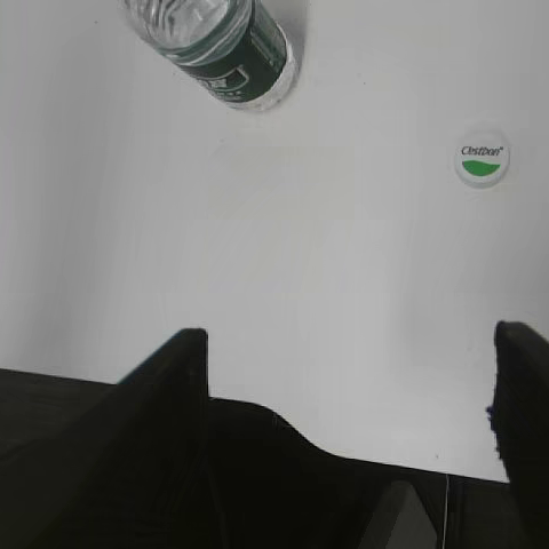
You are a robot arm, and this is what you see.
the bottle fingertip range (centimetres) ... 22
